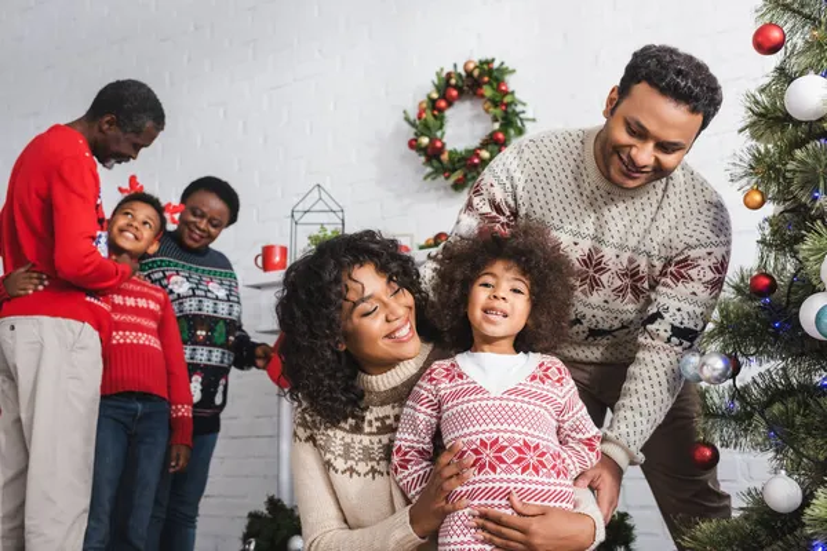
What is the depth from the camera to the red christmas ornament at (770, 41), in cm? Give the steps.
Edges: (751, 39), (786, 39)
Physical span across the line of sight: about 5.7 cm
Span in pixels = 786 - 751 = 35 px
Focal length: about 920 px
Distance = focal length * physical span / span in pixels = 920 * 5.7 / 35 = 149.8 cm
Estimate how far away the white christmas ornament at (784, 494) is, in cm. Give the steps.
Edges: (767, 479), (797, 509)
Physical span across the line of sight: about 6.6 cm
Span in pixels = sqrt((797 - 767)^2 + (509 - 479)^2) = 42 px
Distance = focal length * physical span / span in pixels = 920 * 6.6 / 42 = 144.6 cm
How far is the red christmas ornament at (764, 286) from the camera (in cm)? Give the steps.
Edges: (748, 285), (777, 285)
Physical span across the line of sight: about 4.9 cm
Span in pixels = 777 - 748 = 29 px
Distance = focal length * physical span / span in pixels = 920 * 4.9 / 29 = 155.4 cm
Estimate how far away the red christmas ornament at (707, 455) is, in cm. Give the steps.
Edges: (705, 441), (705, 470)
Physical span across the line of sight: about 5.3 cm
Span in pixels = 470 - 441 = 29 px
Distance = focal length * physical span / span in pixels = 920 * 5.3 / 29 = 168.1 cm
